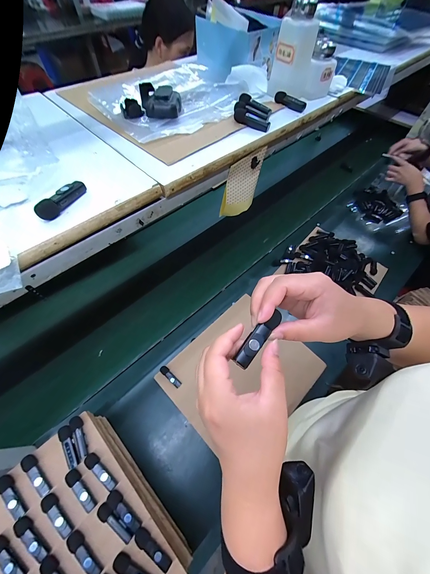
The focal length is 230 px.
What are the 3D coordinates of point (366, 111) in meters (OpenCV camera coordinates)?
(0.796, -0.921, 1.210)

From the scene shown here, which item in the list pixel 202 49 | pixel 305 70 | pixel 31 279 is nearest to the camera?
pixel 31 279

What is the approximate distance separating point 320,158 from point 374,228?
0.493 meters

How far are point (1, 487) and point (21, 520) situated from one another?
2.22 inches

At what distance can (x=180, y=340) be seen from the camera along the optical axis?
2.256 feet

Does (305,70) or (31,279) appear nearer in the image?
(31,279)

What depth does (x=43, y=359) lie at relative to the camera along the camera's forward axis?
0.654 meters

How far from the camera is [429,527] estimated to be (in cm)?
13.9

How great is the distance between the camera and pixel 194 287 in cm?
78.4

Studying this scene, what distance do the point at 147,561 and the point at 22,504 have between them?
0.682 ft

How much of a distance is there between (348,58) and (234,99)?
1.373 feet

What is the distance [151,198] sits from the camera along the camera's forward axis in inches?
11.94

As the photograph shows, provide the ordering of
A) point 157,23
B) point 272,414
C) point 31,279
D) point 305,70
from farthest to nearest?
point 157,23, point 305,70, point 31,279, point 272,414

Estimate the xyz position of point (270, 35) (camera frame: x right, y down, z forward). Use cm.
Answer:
(11.3, -51.1, 46.8)

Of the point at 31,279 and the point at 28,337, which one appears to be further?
the point at 28,337

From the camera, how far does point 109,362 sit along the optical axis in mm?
708

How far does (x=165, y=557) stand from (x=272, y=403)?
364mm

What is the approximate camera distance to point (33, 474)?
14.11 inches

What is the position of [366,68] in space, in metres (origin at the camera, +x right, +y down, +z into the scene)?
(0.358, -0.516, 0.544)

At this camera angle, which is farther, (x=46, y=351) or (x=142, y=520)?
(x=46, y=351)

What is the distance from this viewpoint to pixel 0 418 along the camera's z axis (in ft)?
1.747

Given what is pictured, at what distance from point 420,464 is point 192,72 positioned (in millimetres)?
694

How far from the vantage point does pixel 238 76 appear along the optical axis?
0.466 m
